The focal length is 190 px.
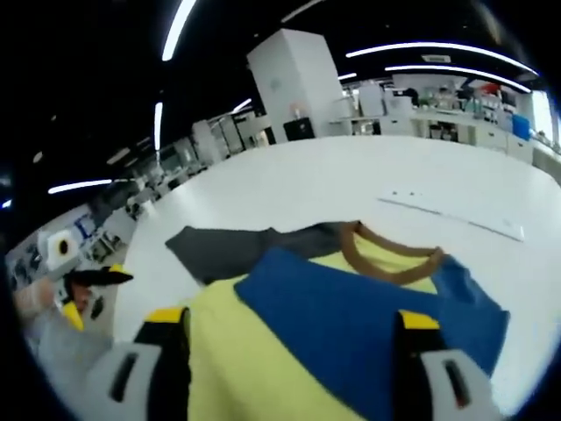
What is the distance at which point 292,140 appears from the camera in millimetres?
2327

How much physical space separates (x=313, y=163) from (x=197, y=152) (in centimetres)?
522.0

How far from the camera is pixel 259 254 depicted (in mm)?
259

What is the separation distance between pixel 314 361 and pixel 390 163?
484mm

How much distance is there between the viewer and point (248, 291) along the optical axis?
20.1cm

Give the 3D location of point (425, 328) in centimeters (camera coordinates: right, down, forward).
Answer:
(7.2, 5.5, 6.5)

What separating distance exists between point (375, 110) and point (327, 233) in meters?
2.166

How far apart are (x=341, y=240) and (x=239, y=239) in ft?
0.575

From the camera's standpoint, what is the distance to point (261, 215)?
0.377 metres

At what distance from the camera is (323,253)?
22.6 centimetres

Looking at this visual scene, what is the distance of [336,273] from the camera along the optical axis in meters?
0.185

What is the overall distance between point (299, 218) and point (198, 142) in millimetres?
5515

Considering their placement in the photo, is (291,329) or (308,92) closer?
(291,329)

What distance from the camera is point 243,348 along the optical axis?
144mm

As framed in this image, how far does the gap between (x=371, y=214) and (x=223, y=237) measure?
0.879ft

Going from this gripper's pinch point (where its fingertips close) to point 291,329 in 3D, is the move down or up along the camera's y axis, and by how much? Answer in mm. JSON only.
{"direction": "down", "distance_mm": 40}

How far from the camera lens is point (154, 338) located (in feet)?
0.183

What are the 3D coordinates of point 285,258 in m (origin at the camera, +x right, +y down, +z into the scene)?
(-0.005, 0.042, 0.228)

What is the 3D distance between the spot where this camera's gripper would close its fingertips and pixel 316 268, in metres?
0.073

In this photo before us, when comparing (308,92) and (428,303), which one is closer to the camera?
(428,303)

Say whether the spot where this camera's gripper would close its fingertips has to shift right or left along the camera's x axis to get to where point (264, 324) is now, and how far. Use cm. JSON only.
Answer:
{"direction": "left", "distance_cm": 3.6}

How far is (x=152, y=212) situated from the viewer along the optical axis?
93.6cm

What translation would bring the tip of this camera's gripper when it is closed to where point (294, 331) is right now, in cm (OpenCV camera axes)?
(-0.7, 4.0, 1.8)

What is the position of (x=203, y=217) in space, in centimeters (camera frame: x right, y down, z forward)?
(-24.1, -1.9, 48.1)

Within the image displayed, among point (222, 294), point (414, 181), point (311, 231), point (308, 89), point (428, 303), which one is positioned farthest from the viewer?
point (308, 89)

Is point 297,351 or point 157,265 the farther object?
point 157,265

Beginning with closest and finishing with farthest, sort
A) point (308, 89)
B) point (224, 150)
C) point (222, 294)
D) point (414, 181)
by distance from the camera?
point (222, 294)
point (414, 181)
point (308, 89)
point (224, 150)
